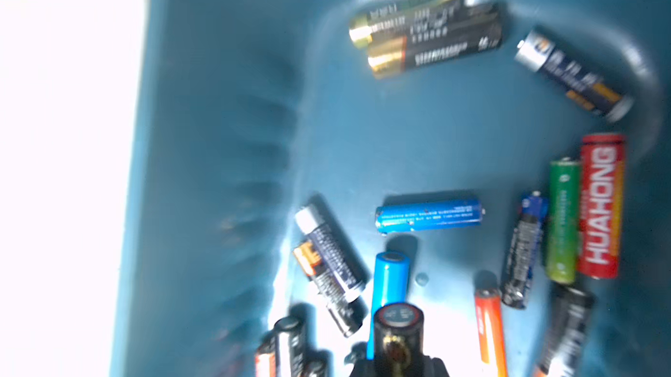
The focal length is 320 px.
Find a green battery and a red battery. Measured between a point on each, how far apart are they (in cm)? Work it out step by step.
Green battery: at (565, 168), depth ~ 11.9 cm
Red battery: at (604, 145), depth ~ 11.2 cm
Difference in the image plane ~ 1.2 cm
Depth difference = 11.9 - 11.2 = 0.7 cm
Total distance = sqrt(difference in the image plane**2 + depth difference**2) = sqrt(1.2**2 + 0.7**2) = 1.4 cm
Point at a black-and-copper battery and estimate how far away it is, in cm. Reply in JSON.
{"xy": [290, 326], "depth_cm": 14.2}
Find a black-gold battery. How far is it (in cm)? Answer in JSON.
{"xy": [382, 23], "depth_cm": 12.0}
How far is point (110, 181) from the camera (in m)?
0.167
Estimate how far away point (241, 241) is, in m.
0.126
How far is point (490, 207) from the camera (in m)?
0.130
